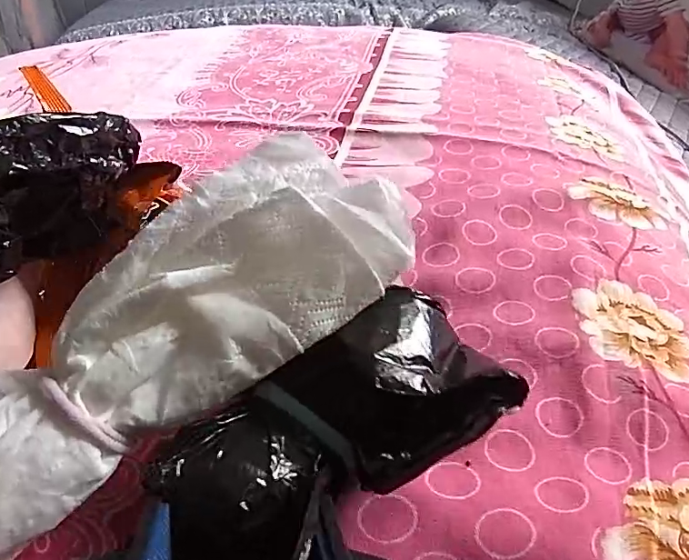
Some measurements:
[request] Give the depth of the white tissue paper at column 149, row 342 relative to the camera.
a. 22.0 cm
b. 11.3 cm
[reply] b
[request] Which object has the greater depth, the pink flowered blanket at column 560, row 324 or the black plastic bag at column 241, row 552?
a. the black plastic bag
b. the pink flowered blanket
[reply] b
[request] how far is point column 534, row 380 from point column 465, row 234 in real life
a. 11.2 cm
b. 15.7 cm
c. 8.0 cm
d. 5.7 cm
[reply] c
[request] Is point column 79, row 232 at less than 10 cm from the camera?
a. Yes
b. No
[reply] b
